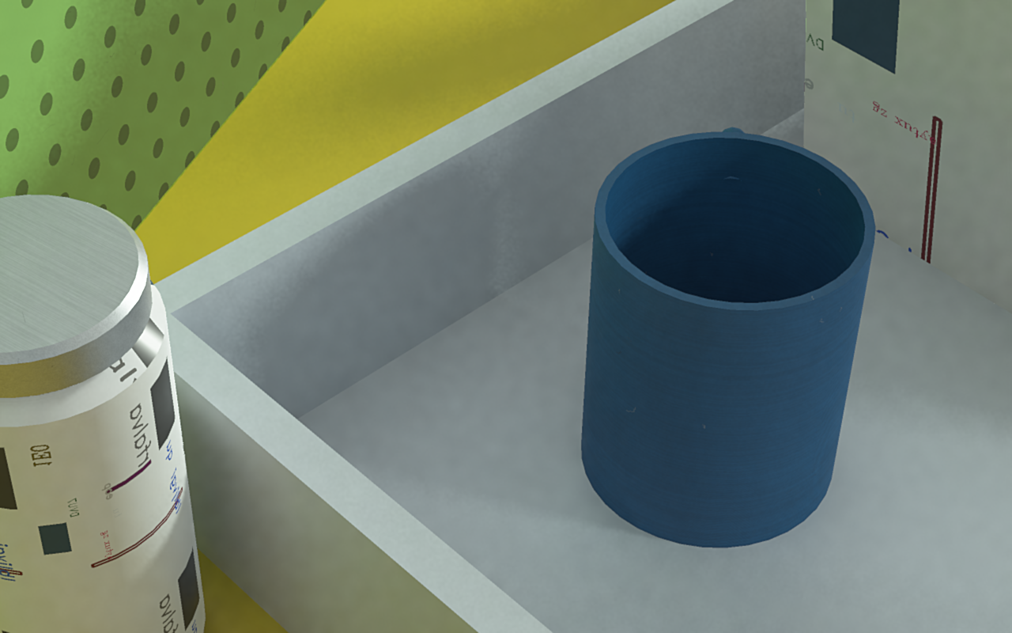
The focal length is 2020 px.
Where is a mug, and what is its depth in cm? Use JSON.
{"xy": [714, 375], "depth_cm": 56.8}
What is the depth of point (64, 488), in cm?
50.0
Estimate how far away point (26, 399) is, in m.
0.484
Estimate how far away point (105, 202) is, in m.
0.965
